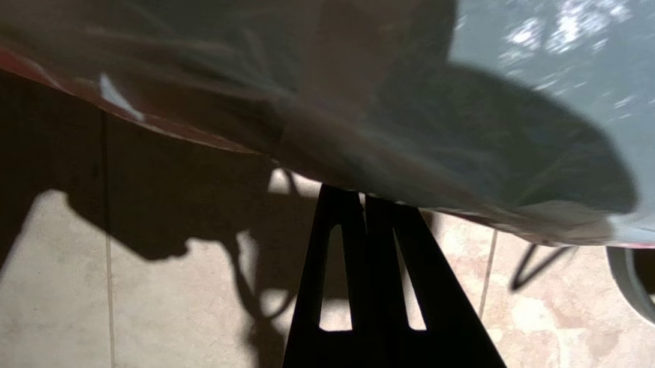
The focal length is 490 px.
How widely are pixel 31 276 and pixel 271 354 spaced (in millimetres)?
200

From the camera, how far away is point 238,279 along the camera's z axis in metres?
0.384

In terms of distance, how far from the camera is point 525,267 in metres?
0.411

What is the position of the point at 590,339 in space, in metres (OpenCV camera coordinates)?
(0.233, 0.139, 0.436)

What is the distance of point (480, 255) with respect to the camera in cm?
40.3

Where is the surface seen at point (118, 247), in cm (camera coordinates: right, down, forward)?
(-16.3, 4.9, 36.7)

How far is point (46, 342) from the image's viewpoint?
1.242ft

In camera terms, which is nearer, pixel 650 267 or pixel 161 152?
pixel 161 152

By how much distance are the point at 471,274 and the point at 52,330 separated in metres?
0.344

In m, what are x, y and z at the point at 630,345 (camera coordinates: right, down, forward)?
(0.273, 0.146, 0.442)

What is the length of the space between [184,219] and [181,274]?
46 mm

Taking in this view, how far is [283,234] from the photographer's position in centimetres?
38.0

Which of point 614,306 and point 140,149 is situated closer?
point 140,149

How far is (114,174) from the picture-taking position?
35.4cm

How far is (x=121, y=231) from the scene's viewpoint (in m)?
0.365

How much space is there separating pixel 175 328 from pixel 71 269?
0.303ft

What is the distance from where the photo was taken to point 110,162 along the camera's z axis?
1.154 ft

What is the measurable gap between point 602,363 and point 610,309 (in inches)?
2.17

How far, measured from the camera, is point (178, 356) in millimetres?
394

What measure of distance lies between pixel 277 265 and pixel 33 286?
0.190 m
